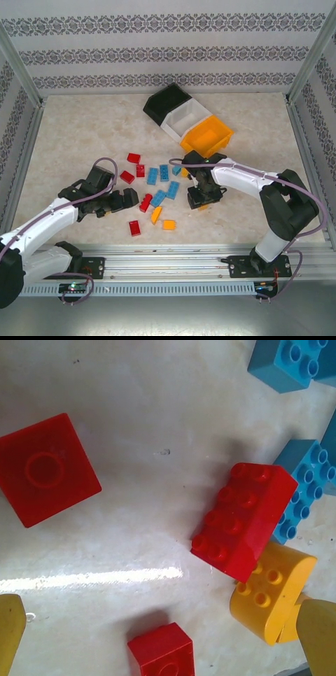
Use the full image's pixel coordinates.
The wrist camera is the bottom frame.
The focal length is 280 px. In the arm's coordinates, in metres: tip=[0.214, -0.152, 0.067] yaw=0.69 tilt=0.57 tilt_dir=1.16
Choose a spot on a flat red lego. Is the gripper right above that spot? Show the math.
Flat red lego: at (39, 469)
Going straight down, the gripper lands at: (106, 556)
Gap right in the picture: about -0.031 m
Gap up in the picture: about 0.046 m
Picture right, in the arm's axes = (cos(yaw), sin(yaw)) = (cos(0.69), sin(0.69)) = (0.771, 0.637)
Picture up, in the arm's axes = (-sin(yaw), cos(yaw)) = (-0.637, 0.771)
Move = gap right * picture right + gap up * picture up = -0.031 * (0.771, 0.637) + 0.046 * (-0.637, 0.771) = (-0.053, 0.016) m
Target = tip + move = (0.214, -0.152) + (-0.053, 0.016) = (0.161, -0.136) m
Distance to move = sqrt((-0.053)^2 + 0.016^2) = 0.055 m
Lined up (within 0.02 m)? 0.055 >= 0.02, so no
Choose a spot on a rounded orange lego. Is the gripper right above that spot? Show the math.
Rounded orange lego: at (272, 592)
Going straight down, the gripper lands at: (106, 556)
Gap right in the picture: about 0.096 m
Gap up in the picture: about -0.031 m
Picture right, in the arm's axes = (cos(yaw), sin(yaw)) = (cos(0.69), sin(0.69)) = (0.771, 0.637)
Picture up, in the arm's axes = (-sin(yaw), cos(yaw)) = (-0.637, 0.771)
Move = gap right * picture right + gap up * picture up = 0.096 * (0.771, 0.637) + (-0.031) * (-0.637, 0.771) = (0.094, 0.037) m
Target = tip + move = (0.214, -0.152) + (0.094, 0.037) = (0.308, -0.115) m
Distance to move = sqrt(0.094^2 + 0.037^2) = 0.101 m
Lined up (within 0.02 m)? 0.101 >= 0.02, so no
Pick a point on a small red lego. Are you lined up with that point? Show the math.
Small red lego: at (162, 655)
Going straight down, the gripper lands at: (106, 556)
Gap right in the picture: about 0.020 m
Gap up in the picture: about -0.051 m
Picture right, in the arm's axes = (cos(yaw), sin(yaw)) = (cos(0.69), sin(0.69)) = (0.771, 0.637)
Picture up, in the arm's axes = (-sin(yaw), cos(yaw)) = (-0.637, 0.771)
Move = gap right * picture right + gap up * picture up = 0.020 * (0.771, 0.637) + (-0.051) * (-0.637, 0.771) = (0.048, -0.027) m
Target = tip + move = (0.214, -0.152) + (0.048, -0.027) = (0.262, -0.179) m
Distance to move = sqrt(0.048^2 + (-0.027)^2) = 0.055 m
Lined up (within 0.02 m)? 0.055 >= 0.02, so no
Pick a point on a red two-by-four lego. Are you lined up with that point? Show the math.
Red two-by-four lego: at (244, 518)
Going straight down, the gripper lands at: (106, 556)
Gap right in the picture: about 0.067 m
Gap up in the picture: about 0.018 m
Picture right, in the arm's axes = (cos(yaw), sin(yaw)) = (cos(0.69), sin(0.69)) = (0.771, 0.637)
Picture up, in the arm's axes = (-sin(yaw), cos(yaw)) = (-0.637, 0.771)
Move = gap right * picture right + gap up * picture up = 0.067 * (0.771, 0.637) + 0.018 * (-0.637, 0.771) = (0.040, 0.057) m
Target = tip + move = (0.214, -0.152) + (0.040, 0.057) = (0.254, -0.095) m
Distance to move = sqrt(0.040^2 + 0.057^2) = 0.070 m
Lined up (within 0.02 m)? 0.070 >= 0.02, so no
